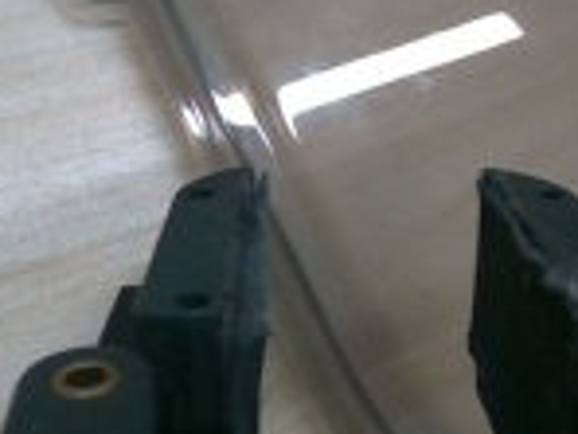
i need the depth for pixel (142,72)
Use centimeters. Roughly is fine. 11 cm.
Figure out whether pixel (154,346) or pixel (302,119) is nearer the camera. Pixel (154,346).
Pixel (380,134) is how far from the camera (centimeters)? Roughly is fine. 12 cm.
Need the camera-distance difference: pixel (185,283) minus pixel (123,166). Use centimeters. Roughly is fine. -3 cm.
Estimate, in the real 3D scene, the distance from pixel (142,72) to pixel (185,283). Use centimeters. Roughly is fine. 4 cm.
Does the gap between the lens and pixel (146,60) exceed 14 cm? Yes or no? No.
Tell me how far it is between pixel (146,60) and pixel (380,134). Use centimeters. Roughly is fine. 4 cm.
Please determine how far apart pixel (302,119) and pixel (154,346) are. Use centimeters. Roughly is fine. 5 cm.
